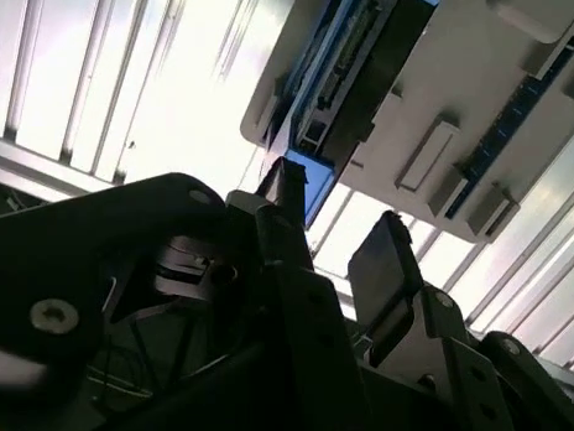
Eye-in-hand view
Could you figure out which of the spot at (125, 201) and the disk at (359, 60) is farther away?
Between the disk at (359, 60) and the spot at (125, 201), the one that lies farther from the camera is the disk at (359, 60).
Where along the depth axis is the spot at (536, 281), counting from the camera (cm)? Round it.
The camera is separated from the spot at (536, 281) by 41 cm.
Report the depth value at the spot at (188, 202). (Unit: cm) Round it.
The estimated depth of the spot at (188, 202) from the camera is 11 cm.
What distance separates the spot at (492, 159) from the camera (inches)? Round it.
Relative to the camera, the spot at (492, 159) sits at a depth of 13 in.
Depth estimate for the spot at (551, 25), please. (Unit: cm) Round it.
From the lens, the spot at (551, 25) is about 18 cm away.
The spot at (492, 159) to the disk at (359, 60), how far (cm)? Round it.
distance from the spot at (492, 159) to the disk at (359, 60) is roughly 18 cm
